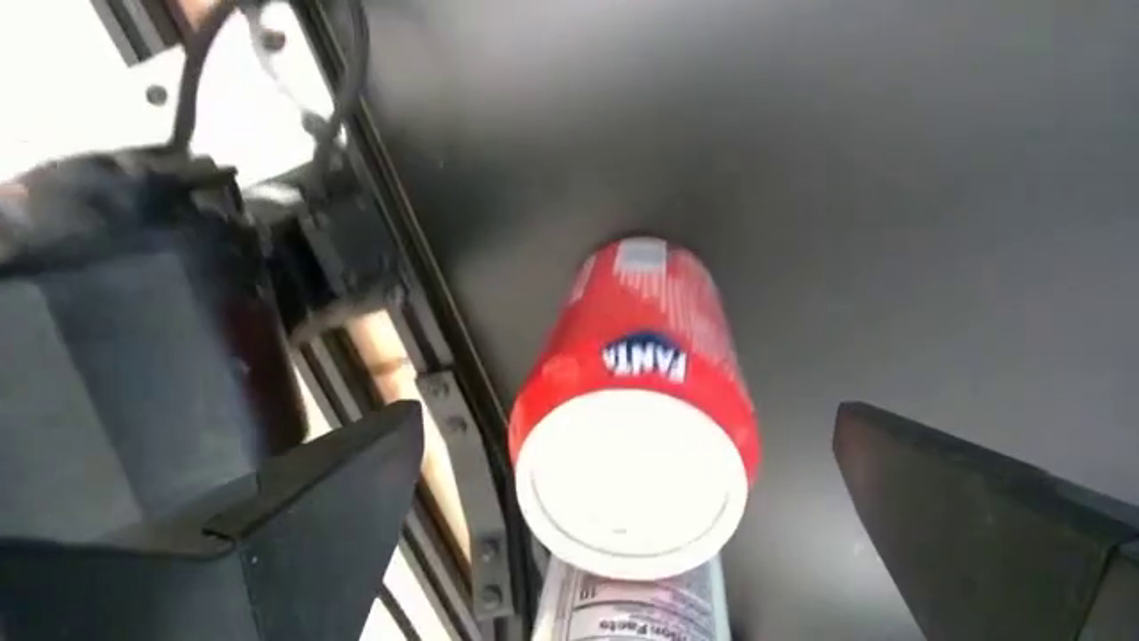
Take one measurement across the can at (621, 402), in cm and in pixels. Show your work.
True size ≈ 6.1 cm
Endpoints: (539, 361), (757, 470)
Size in the image = √((757 − 539)² + (470 − 361)²) = 244 px
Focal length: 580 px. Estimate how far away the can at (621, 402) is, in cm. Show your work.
Depth = focal length × true size / size in the image = 580 × 6.1 / 244 = 14.5 cm
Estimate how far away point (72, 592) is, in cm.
4.1
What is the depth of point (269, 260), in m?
0.180
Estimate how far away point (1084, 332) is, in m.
0.230
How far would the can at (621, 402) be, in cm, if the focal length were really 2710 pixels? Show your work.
Depth = focal length × true size / size in the image = 2710 × 6.1 / 244 = 67.8 cm
